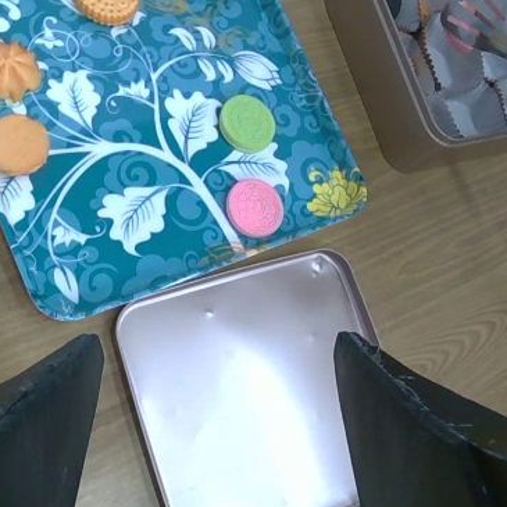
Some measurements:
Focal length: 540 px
From the tips of the fingers, how far forward along the approach axis is the tin at (372, 74) (m)? Format: JSON
Answer: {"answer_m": 0.339}
Is the tin at (372, 74) located on the left relative to the gripper in this image? Format: JSON
Answer: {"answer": false}
